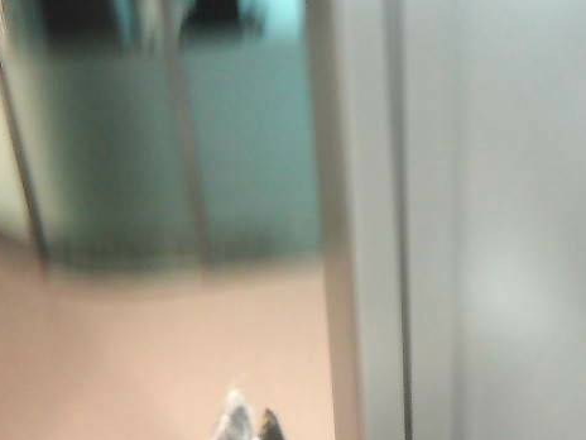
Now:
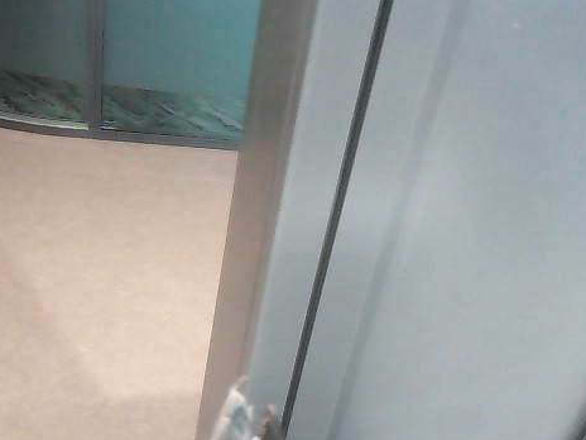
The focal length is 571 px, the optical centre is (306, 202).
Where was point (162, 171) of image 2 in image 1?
[271, 300]
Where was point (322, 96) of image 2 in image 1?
[378, 388]
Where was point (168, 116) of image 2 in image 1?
[267, 246]
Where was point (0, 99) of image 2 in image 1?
[123, 263]
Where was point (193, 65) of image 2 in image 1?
[281, 196]
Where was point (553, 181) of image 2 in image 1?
[579, 389]
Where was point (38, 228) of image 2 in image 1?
[173, 380]
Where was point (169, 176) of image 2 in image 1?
[278, 304]
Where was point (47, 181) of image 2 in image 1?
[173, 332]
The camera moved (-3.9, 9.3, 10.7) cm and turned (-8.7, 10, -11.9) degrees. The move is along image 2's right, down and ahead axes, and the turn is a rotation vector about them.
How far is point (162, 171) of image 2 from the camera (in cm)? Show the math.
Match in image 1: (271, 300)
Lens distortion: small
With the camera's turn undone = (271, 300) rotated by (8.7, -10, 11.9) degrees = (160, 194)
Disparity in y = 194 - 171 = 23 px
Pixels from centre = 194 - 202 = -8 px
Depth = (focal length * move down - pixels from centre * move ahead) / disparity = (571 * 9.3 - (-8) * 10.7) / 23 = (5310.3 - (-85.6)) / 23 = 5395.9 / 23 = 234.6 cm
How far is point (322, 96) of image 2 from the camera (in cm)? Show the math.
Match in image 1: (378, 388)
Lens distortion: small
With the camera's turn undone = (378, 388) rotated by (8.7, -10, 11.9) degrees = (248, 296)
Disparity in y = 296 - 96 = 200 px
Pixels from centre = 296 - 202 = 94 px
Depth = (focal length * move down - pixels from centre * move ahead) / disparity = (571 * 9.3 - 94 * 10.7) / 200 = (5310.3 - 1005.8) / 200 = 4304.5 / 200 = 21.5 cm
